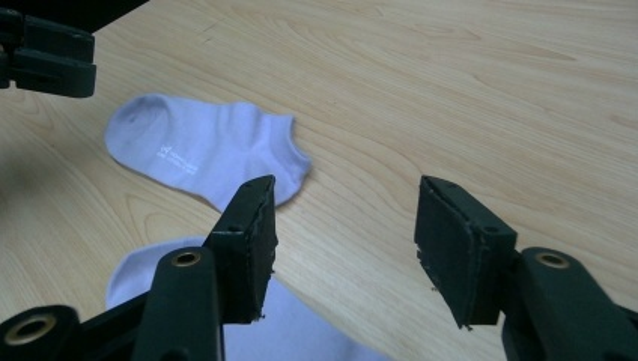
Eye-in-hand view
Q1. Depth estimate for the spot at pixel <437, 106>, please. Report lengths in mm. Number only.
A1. 240

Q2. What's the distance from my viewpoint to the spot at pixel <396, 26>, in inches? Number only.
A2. 12.2

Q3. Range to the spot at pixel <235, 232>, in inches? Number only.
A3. 2.8

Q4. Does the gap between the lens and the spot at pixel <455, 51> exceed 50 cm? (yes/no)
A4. no

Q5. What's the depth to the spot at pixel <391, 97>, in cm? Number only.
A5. 25.3

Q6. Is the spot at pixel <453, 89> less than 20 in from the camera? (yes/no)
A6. yes

